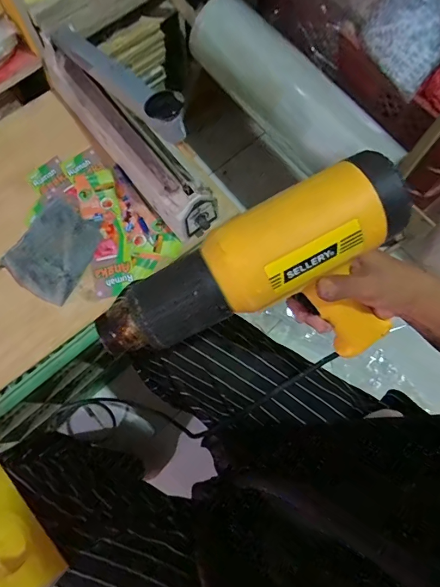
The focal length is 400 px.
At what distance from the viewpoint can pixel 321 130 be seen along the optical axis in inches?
27.71

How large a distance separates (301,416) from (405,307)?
0.648ft

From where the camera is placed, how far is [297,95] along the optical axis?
719 mm

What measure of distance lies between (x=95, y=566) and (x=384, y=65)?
0.87m

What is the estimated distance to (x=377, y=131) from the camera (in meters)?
0.68

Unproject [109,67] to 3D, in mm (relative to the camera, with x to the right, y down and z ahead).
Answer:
(-148, -305, 538)

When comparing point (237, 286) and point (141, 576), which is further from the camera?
point (141, 576)

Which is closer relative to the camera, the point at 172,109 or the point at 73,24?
the point at 172,109

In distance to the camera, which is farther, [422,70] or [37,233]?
[422,70]

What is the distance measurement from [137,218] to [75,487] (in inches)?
15.70

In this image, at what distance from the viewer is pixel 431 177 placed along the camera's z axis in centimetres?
86.2

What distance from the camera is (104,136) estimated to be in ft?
2.14

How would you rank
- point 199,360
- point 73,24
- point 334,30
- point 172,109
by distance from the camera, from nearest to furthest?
point 172,109 → point 199,360 → point 73,24 → point 334,30

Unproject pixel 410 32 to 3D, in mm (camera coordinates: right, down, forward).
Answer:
(331, -455, 696)

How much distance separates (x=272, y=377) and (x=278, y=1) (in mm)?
754

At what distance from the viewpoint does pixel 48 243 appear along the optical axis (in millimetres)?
625

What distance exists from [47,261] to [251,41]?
55.7 cm

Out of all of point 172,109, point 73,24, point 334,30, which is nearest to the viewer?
point 172,109

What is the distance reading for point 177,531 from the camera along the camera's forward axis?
0.45m

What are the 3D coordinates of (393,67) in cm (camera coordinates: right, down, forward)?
(31.1, -40.4, 71.6)

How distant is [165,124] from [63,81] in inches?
12.44

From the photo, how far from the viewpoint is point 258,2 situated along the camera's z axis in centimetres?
81.4

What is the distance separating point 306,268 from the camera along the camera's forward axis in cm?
28.2
